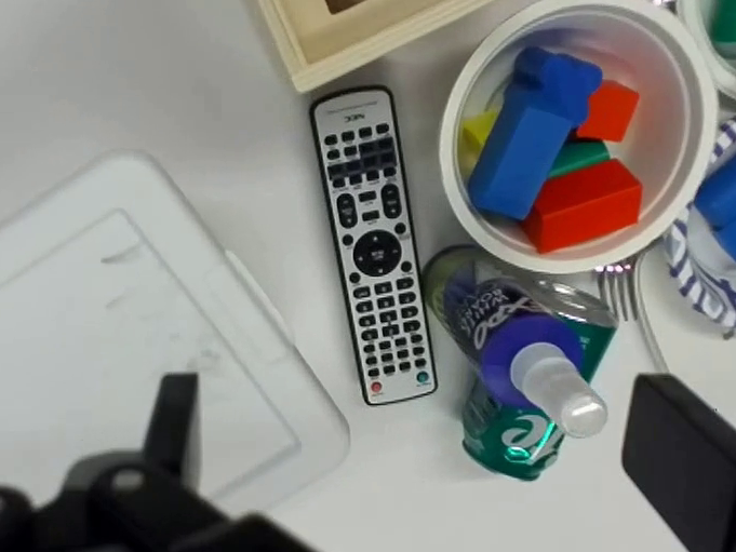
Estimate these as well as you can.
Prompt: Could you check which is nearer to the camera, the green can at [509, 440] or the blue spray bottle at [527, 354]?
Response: the blue spray bottle

